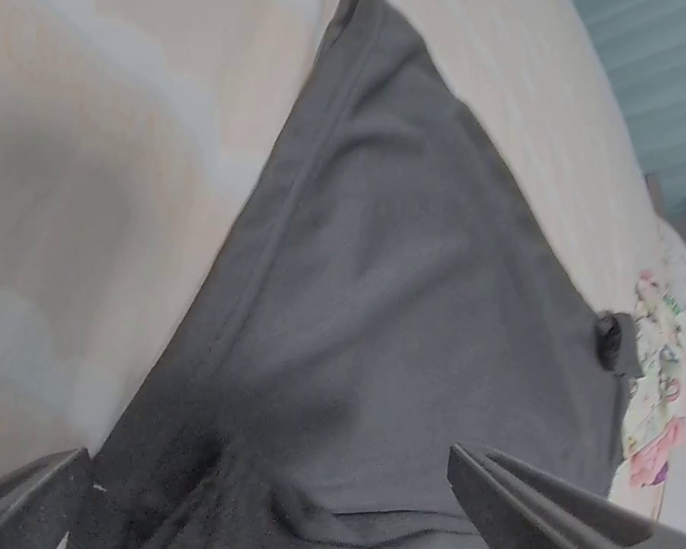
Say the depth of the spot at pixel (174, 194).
9.9 centimetres
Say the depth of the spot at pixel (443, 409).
16.6 centimetres
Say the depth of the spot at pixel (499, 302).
21.8 centimetres
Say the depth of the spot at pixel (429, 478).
15.5 centimetres
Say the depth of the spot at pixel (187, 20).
10.5 centimetres
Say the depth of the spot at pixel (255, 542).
9.8 centimetres
